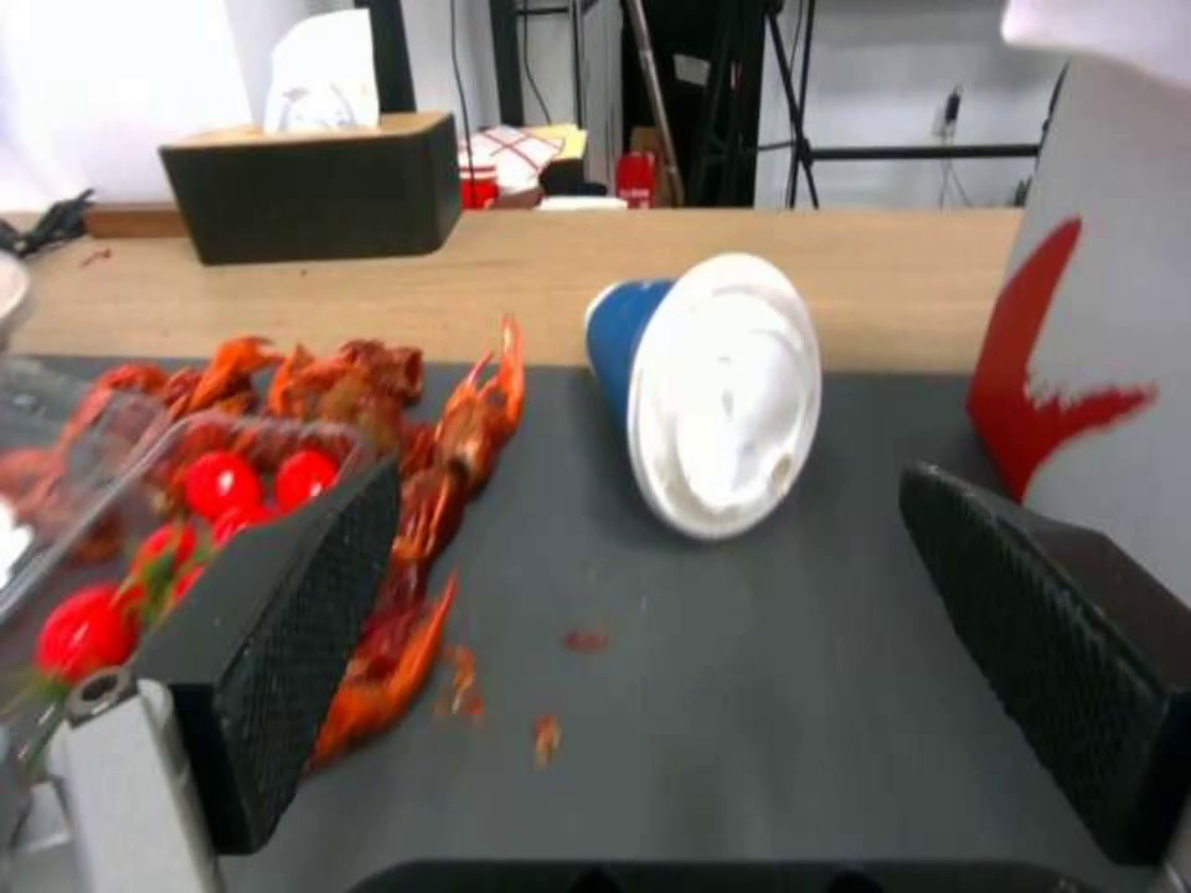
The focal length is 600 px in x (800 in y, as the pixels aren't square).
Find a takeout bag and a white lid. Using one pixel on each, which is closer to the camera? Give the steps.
Takeout bag: at (1081, 386), depth ≈ 20.7 cm
White lid: at (726, 386), depth ≈ 23.6 cm
Depths: 20.7 < 23.6
Closer to the camera: takeout bag
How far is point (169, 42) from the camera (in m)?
0.535
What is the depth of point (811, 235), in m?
0.518
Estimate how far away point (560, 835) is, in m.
0.187
